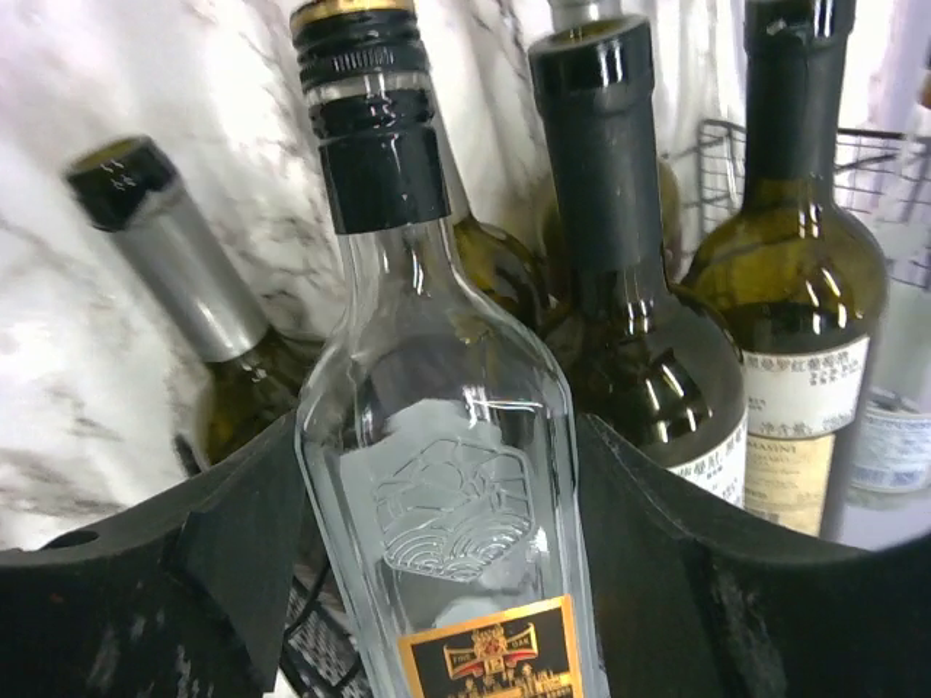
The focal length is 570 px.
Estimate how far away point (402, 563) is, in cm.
12.4
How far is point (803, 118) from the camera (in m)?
0.17
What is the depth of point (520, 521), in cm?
12.4
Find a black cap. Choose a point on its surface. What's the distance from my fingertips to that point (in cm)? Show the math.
Where the fingertips would meet: pixel (447, 428), depth ≈ 14.9 cm
Black cap: pixel (111, 178), depth ≈ 15.9 cm
Forward = object depth - fingertip depth = 15.9 - 14.9 = 1.0 cm
Right of the fingertips ≈ -9.5 cm
Down from the fingertips ≈ -6.9 cm
Total distance = sqrt(forward^2 + right^2 + down^2) = sqrt(1.0^2 + (-9.5)^2 + (-6.9)^2) = 11.8 cm
